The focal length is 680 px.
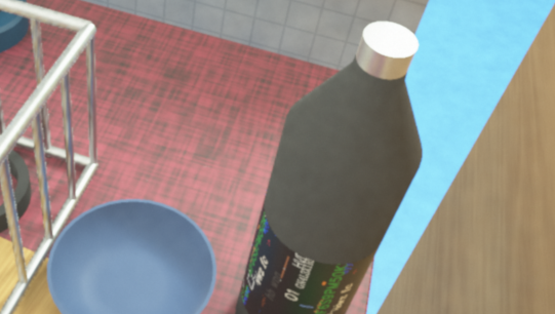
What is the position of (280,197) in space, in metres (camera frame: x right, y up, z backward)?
(0.002, -0.026, -0.446)

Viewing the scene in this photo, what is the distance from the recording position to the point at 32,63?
2.479 ft

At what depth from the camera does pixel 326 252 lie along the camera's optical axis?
45.2cm

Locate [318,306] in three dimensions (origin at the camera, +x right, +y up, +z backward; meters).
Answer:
(0.029, -0.108, -0.503)

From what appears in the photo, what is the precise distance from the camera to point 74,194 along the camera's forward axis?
62.2 centimetres

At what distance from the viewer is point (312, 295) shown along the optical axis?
491 millimetres

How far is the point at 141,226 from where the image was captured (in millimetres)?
619

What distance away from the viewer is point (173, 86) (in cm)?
77.1

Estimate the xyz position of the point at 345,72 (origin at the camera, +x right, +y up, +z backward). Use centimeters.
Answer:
(3.9, 4.9, -39.7)

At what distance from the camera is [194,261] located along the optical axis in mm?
604

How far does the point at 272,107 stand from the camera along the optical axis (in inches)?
30.58

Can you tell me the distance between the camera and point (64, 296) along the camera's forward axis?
21.84 inches
